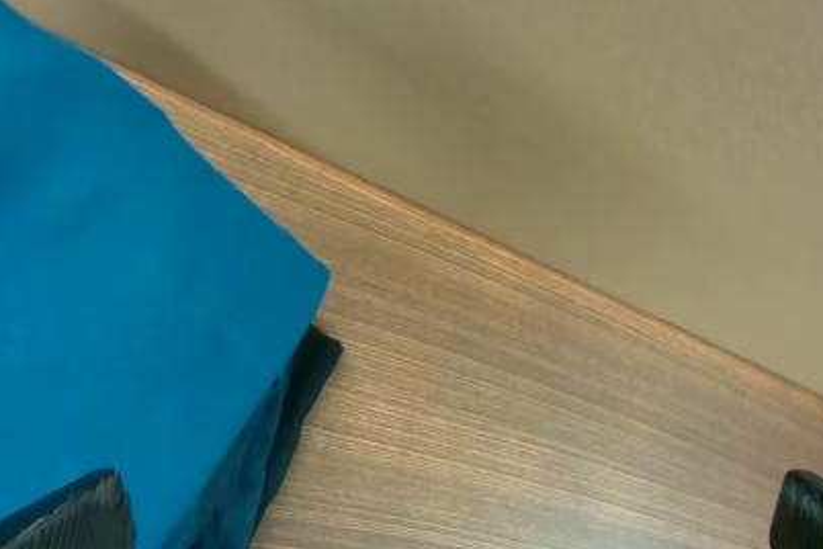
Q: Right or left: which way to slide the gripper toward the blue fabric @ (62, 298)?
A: I'm going with left.
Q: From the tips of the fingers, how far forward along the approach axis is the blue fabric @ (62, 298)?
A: Estimated 12.4 centimeters.
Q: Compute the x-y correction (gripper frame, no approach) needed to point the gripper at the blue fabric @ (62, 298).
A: Shift 13.2 centimeters left and 3.4 centimeters down.
